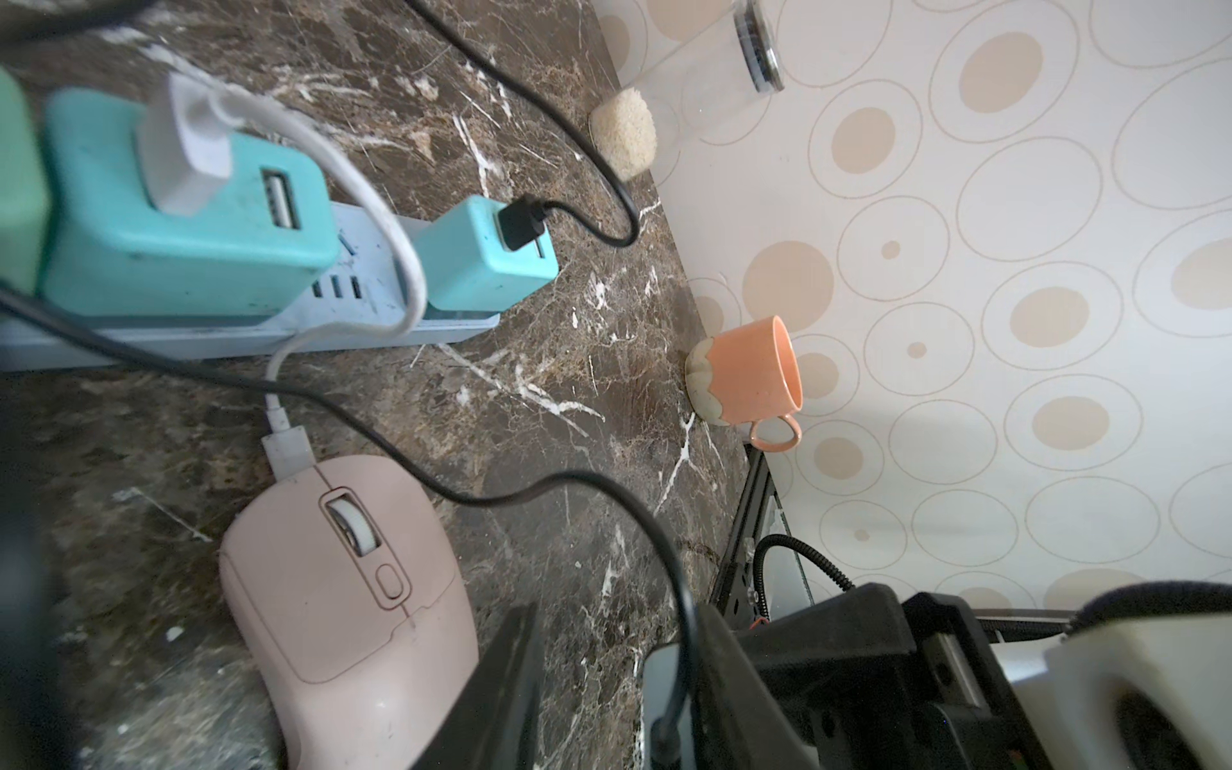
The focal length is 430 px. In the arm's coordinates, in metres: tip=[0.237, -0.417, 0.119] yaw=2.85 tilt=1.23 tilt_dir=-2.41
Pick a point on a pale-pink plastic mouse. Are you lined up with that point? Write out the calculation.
Pale-pink plastic mouse: at (348, 588)
Where the gripper would land if lowered vertically: (418, 626)
Gap right in the picture ≈ -0.021 m
Gap up in the picture ≈ 0.009 m
Picture right, in the arm's axes = (cos(yaw), sin(yaw)) = (cos(2.85), sin(2.85)) = (-0.958, 0.287)
Picture up, in the arm's axes = (-sin(yaw), cos(yaw)) = (-0.287, -0.958)
Move = gap right · picture right + gap up · picture up = -0.021 · (-0.958, 0.287) + 0.009 · (-0.287, -0.958) = (0.018, -0.015) m
Target = tip + move = (0.237, -0.417) + (0.018, -0.015) = (0.255, -0.432) m
Length of the move = √(0.018² + (-0.015)²) = 0.023 m
Lined up (within 0.02 m)? 0.023 ≥ 0.02, so no
